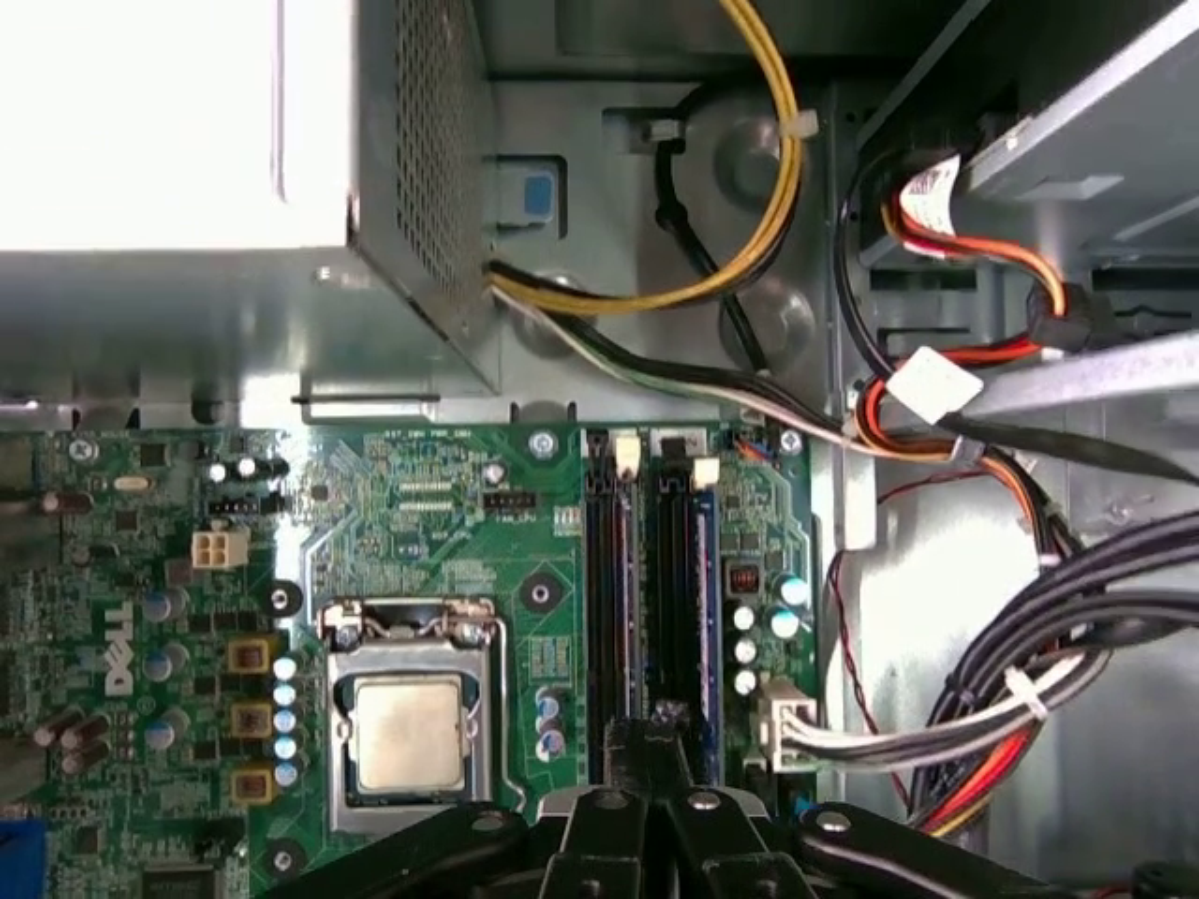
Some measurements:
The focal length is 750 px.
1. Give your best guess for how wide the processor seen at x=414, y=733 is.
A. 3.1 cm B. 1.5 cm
A
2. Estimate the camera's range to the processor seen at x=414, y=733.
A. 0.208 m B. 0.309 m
A
